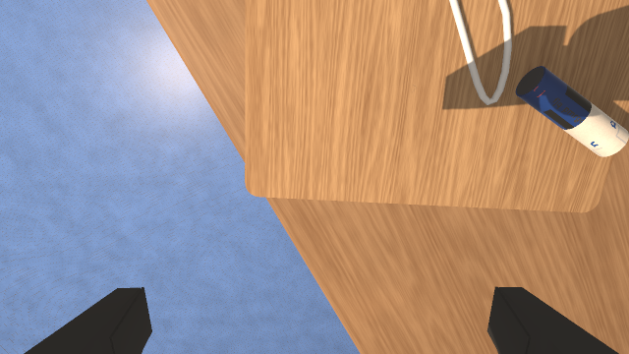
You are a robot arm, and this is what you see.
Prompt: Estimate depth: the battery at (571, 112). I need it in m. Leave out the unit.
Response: 0.242

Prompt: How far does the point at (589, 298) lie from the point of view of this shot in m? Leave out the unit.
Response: 0.315

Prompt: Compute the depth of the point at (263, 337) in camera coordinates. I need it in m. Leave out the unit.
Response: 1.393

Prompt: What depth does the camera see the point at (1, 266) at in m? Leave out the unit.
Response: 1.278

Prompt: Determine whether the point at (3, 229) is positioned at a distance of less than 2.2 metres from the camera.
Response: yes

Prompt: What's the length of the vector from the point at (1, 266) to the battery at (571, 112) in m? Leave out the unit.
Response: 1.554

